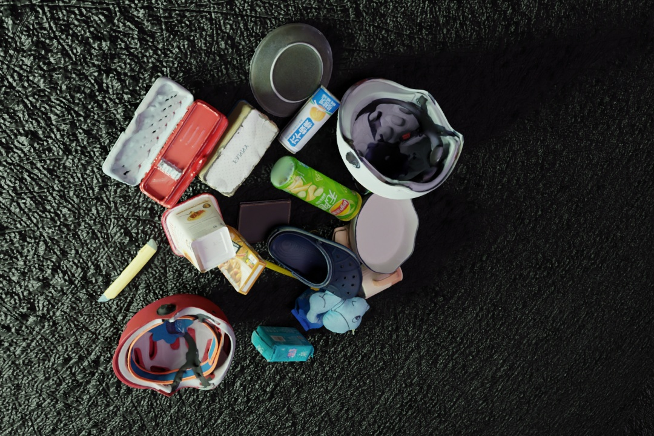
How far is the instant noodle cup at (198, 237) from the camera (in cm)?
106.1
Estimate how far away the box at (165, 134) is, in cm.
98.8
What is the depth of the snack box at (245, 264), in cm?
110.5
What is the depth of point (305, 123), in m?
1.058
